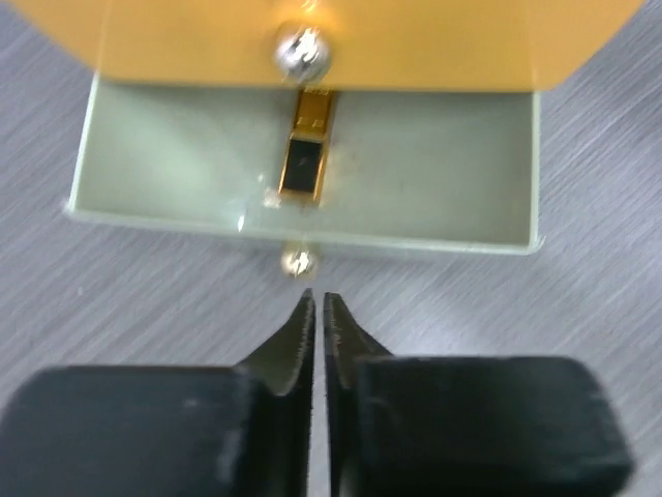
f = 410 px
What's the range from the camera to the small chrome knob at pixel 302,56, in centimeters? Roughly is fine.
14 centimeters

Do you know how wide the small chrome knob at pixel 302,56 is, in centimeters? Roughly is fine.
2 centimeters

